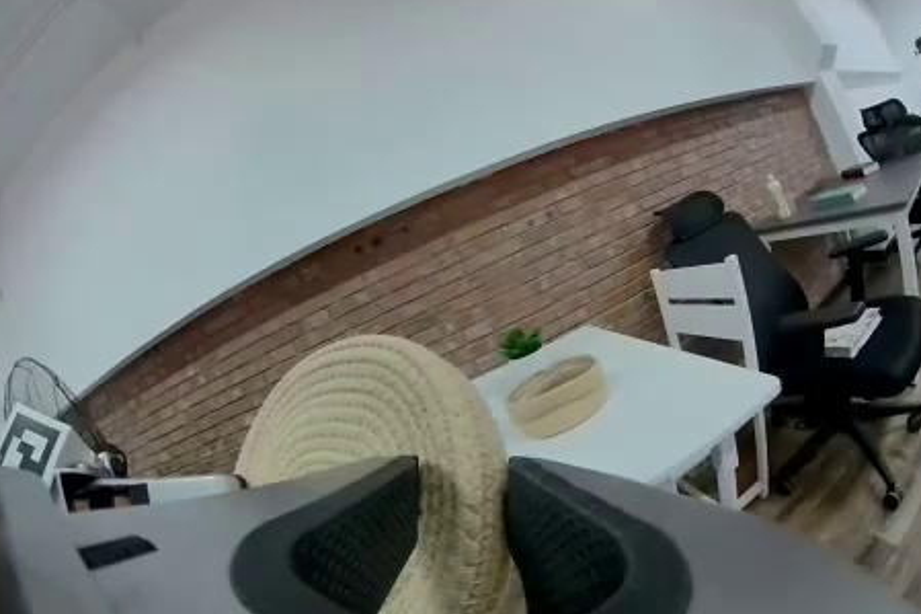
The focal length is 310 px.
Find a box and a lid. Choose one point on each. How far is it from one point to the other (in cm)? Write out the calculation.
Box: pixel (556, 393), depth ≈ 57.2 cm
Lid: pixel (366, 430), depth ≈ 13.5 cm
Difference in the image plane ≈ 24.9 cm
Depth difference = 57.2 - 13.5 = 43.7 cm
Total distance = √(difference in the image plane² + depth difference²) = √(24.9² + 43.7²) = 50.3 cm
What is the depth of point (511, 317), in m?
1.191
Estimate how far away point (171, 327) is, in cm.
98.0
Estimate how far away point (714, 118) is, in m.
1.219
